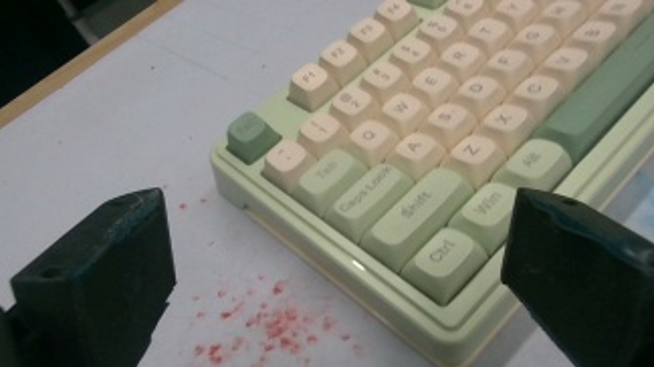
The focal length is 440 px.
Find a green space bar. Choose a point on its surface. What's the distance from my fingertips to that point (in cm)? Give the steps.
Where the fingertips would meet: pixel (336, 223), depth ≈ 10.8 cm
Green space bar: pixel (594, 105), depth ≈ 15.4 cm
Forward = object depth − fingertip depth = 15.4 − 10.8 = 4.6 cm
Right of the fingertips ≈ 9.3 cm
Down from the fingertips ≈ -4.4 cm
Total distance = √(forward² + right² + down²) = √(4.6² + 9.3² + (-4.4)²) = 11.3 cm
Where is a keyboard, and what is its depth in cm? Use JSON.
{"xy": [473, 97], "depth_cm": 17.0}
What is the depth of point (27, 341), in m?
0.066
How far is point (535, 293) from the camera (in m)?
0.093
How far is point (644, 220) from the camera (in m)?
0.153
